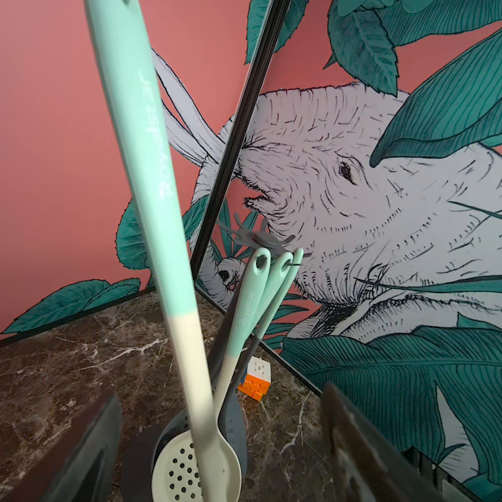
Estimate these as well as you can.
The cream-to-mint handle seen at (121,40) right of the gripper?
[A] No [B] Yes
Answer: [A]
Along the gripper's forward direction, how far do the fingertips have left to the cream-to-mint handle seen at (121,40)?
Answer: 1.0cm
Camera frame question: should the TCP go up or down to point at the cream-to-mint handle seen at (121,40)?
[A] down [B] up
Answer: [B]
